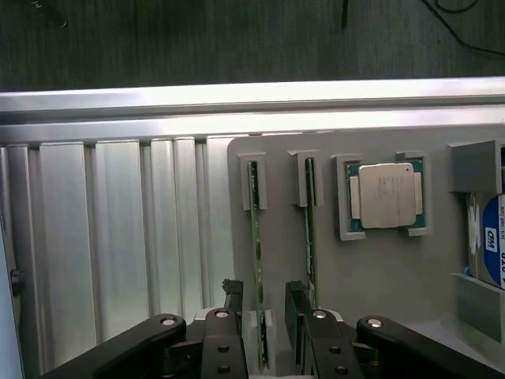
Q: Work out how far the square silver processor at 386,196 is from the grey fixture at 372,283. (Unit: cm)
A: approx 6.5 cm
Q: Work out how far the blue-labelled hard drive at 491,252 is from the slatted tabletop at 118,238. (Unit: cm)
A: approx 25.2 cm
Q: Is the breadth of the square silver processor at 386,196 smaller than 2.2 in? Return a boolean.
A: true
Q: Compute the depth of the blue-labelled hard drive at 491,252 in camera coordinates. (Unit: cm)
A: The depth is 19.9 cm.
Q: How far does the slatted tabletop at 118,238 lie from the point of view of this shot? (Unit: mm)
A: Maybe 222 mm.
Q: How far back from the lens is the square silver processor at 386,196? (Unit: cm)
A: It's about 20.8 cm away.
